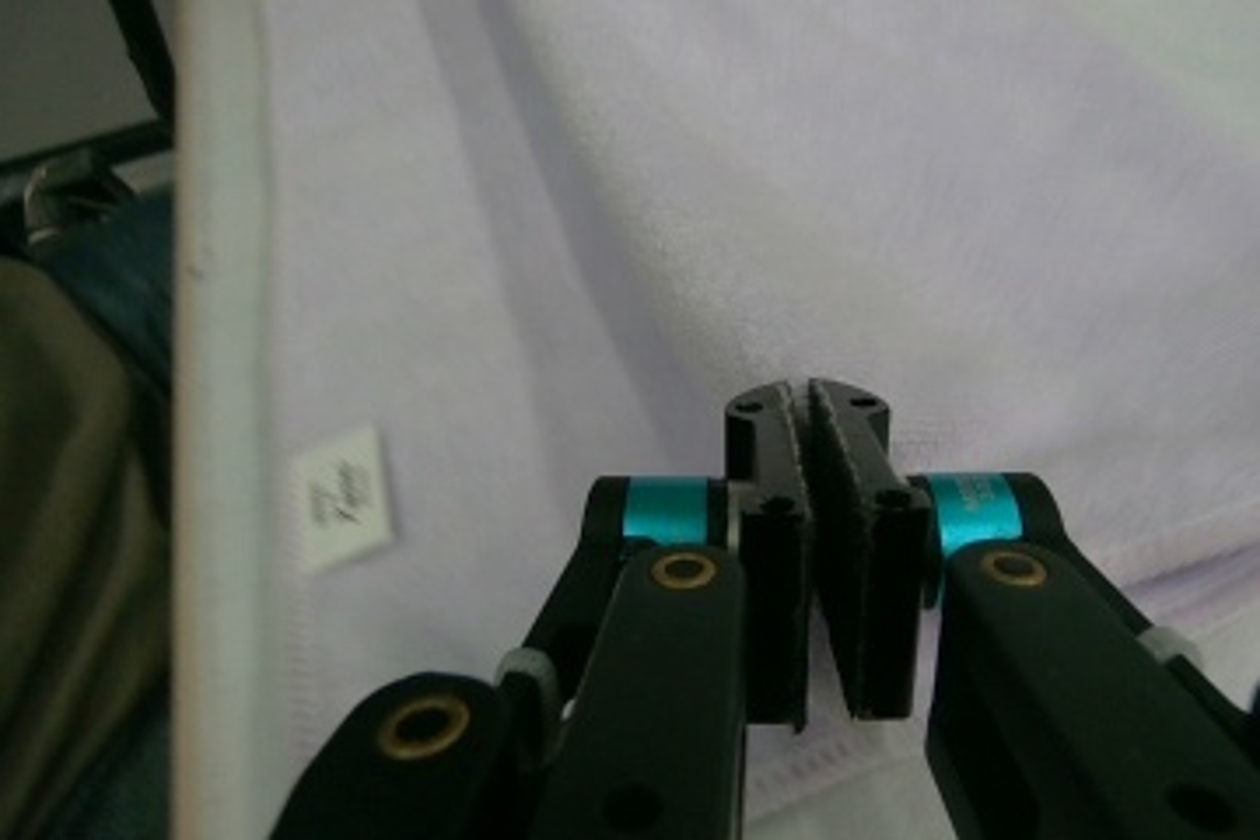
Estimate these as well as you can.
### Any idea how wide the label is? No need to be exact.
2 centimetres

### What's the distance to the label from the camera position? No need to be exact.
16 centimetres

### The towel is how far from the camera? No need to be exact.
18 centimetres

